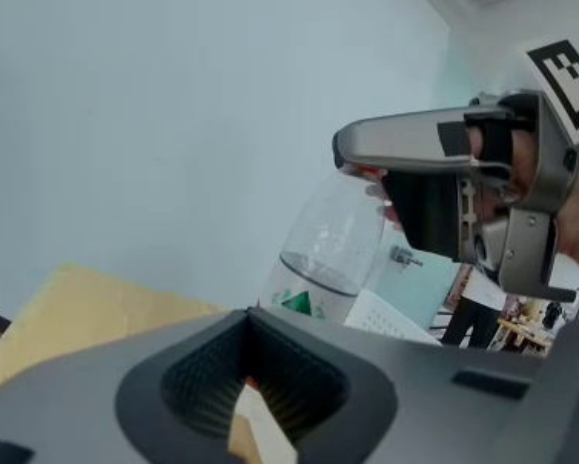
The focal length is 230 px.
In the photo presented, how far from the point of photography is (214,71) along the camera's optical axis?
66.0cm

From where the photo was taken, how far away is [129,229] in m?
0.703

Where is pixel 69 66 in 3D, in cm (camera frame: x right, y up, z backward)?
(-71.9, 53.4, -43.3)

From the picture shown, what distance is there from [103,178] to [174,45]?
1.755 feet

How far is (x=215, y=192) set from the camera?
2.624 ft

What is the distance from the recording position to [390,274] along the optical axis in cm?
117.5

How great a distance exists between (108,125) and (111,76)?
6.86 inches

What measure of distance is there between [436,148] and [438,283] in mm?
1651

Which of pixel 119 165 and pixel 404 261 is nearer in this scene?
pixel 119 165

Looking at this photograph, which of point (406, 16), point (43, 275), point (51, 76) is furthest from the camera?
point (406, 16)

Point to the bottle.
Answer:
(334, 254)

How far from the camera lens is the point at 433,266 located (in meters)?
1.350

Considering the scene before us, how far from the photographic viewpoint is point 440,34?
1.084 metres

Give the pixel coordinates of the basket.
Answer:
(403,320)

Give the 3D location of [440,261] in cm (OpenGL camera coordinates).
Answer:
(92.8, -20.4, -137.0)

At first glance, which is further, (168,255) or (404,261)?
(404,261)

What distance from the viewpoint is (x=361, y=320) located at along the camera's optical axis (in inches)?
18.37

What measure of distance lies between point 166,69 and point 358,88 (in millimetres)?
818

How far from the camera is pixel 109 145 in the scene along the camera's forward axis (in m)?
0.588
